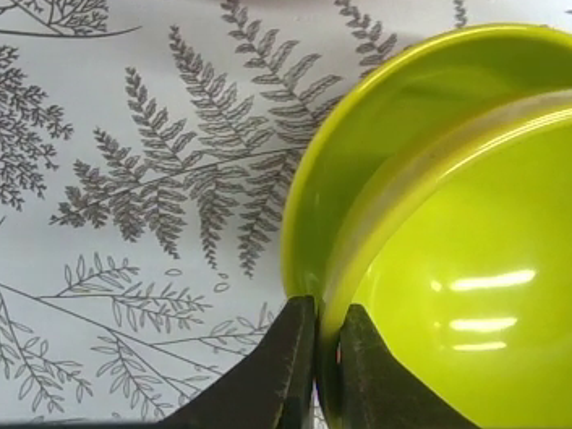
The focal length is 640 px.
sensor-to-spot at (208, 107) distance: 0.199 m
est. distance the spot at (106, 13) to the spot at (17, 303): 0.096 m
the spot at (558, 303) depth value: 0.175 m
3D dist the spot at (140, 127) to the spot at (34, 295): 0.066 m
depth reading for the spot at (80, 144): 0.198 m
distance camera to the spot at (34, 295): 0.211 m
